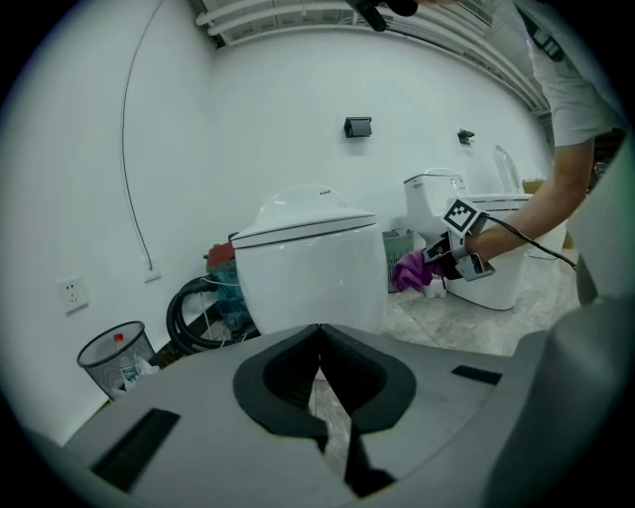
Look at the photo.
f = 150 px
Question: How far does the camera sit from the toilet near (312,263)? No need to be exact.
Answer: 22 cm.

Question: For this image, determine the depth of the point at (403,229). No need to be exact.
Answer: 102 cm.

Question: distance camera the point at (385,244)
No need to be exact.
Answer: 71 cm.

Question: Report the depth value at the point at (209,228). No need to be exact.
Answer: 90 cm.

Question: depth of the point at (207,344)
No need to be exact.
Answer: 47 cm.

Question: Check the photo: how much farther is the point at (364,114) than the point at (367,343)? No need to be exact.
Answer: 81 cm.

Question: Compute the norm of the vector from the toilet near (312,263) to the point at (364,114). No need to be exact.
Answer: 131 cm.

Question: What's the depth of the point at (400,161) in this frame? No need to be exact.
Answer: 95 cm.

